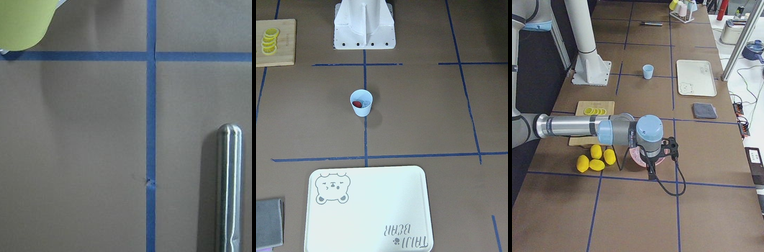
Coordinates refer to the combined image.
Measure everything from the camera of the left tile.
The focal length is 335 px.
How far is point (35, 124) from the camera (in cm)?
35.0
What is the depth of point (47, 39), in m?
0.348
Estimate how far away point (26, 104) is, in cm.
34.9
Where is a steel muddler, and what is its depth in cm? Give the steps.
Pixel: (227, 214)
Edge pixels: (215, 219), (241, 219)
Apparent span = 241 - 215 = 26 px
True span: about 2.8 cm
Distance from the camera = focal length * true span / apparent span = 335 * 2.8 / 26 = 36.1 cm
